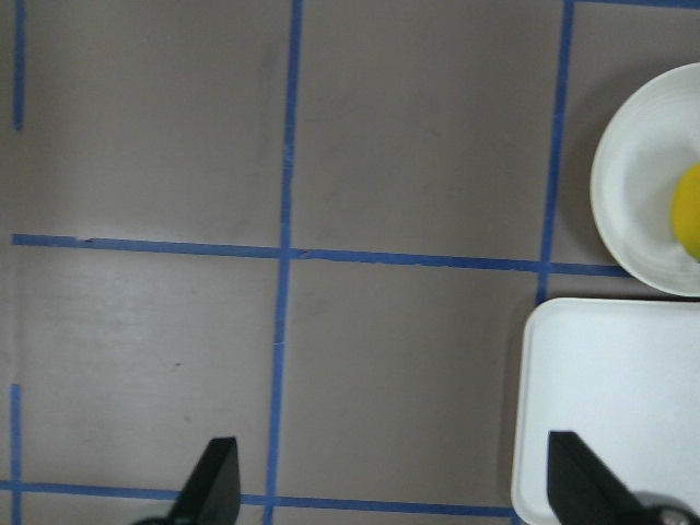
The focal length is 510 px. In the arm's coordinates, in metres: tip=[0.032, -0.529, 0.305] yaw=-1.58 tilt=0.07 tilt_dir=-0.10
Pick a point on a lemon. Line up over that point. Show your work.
Lemon: at (681, 224)
Where the gripper would land: (364, 311)
Offset right in the picture ≈ 0.277 m
Offset up in the picture ≈ 0.074 m
Picture right, in the arm's axes = (cos(yaw), sin(yaw)) = (cos(-1.58), sin(-1.58)) = (-0.009, -1.000)
Picture up, in the arm's axes = (-sin(yaw), cos(yaw)) = (1.000, -0.009)
Move = offset right * picture right + offset up * picture up = 0.277 * (-0.009, -1.000) + 0.074 * (1.000, -0.009) = (0.072, -0.278) m
Target = tip + move = (0.032, -0.529) + (0.072, -0.278) = (0.104, -0.807) m
Distance to move = sqrt(0.072^2 + (-0.278)^2) = 0.287 m
Lined up already (within 0.02 m)? 0.287 >= 0.02, so no
